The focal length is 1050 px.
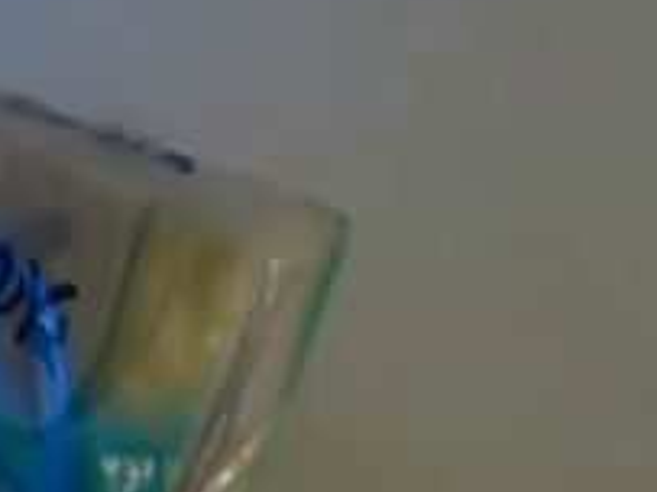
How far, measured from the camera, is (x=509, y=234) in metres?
0.241

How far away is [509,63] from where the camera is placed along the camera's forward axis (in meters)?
0.216

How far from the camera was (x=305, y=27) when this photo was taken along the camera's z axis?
0.676ft

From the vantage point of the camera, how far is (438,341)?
0.844 ft

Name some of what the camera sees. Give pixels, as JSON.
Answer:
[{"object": "tissue pack", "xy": [37, 415]}]

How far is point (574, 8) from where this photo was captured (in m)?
0.211

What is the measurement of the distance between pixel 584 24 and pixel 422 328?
0.078m

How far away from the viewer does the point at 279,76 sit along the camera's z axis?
21.2cm

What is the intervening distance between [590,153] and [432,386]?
69mm

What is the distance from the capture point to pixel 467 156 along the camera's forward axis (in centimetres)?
22.8

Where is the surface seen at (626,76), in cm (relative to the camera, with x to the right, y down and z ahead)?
(5.6, -3.3, 22.1)

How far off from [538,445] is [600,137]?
88 millimetres

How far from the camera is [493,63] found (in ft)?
0.709

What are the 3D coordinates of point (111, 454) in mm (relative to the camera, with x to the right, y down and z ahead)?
(-19, 18, 91)
